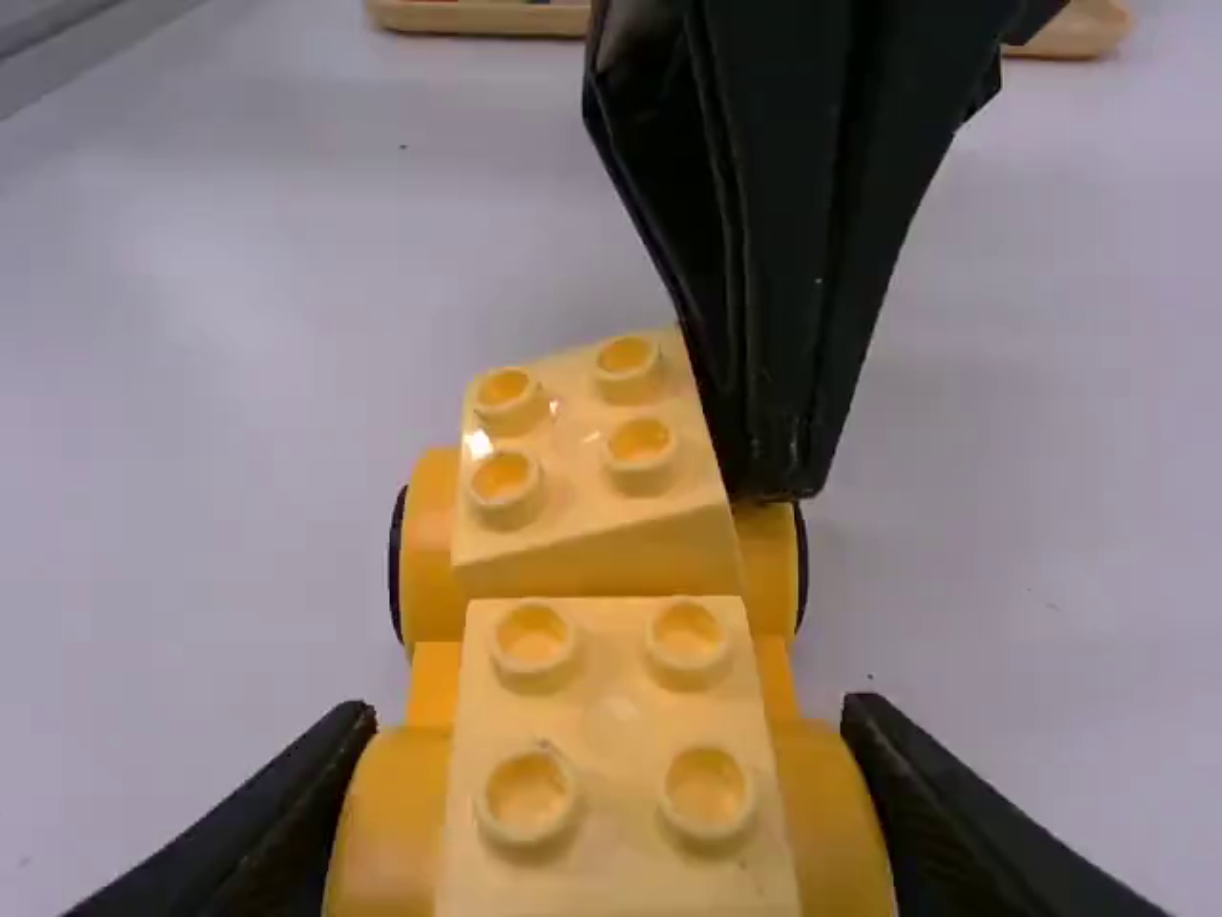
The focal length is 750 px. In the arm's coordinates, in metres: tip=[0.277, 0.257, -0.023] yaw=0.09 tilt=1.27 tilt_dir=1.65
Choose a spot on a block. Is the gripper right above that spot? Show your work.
Block: pixel (613, 788)
Where the gripper would land: (618, 741)
Gap right in the image ≈ 0.000 m
Gap up in the image ≈ -0.015 m
Image right, in the arm's axes = (cos(yaw), sin(yaw)) = (cos(0.09), sin(0.09)) = (0.996, 0.090)
Image up, in the arm's axes = (-sin(yaw), cos(yaw)) = (-0.090, 0.996)
Move = gap right * image right + gap up * image up = 0.000 * (0.996, 0.090) + (-0.015) * (-0.090, 0.996) = (0.001, -0.015) m
Goal = tip + move = (0.277, 0.257) + (0.001, -0.015) = (0.278, 0.242) m
Distance to move = sqrt(0.001^2 + (-0.015)^2) = 0.015 m
Lined up (within 0.02 m)? 0.015 < 0.02, so yes
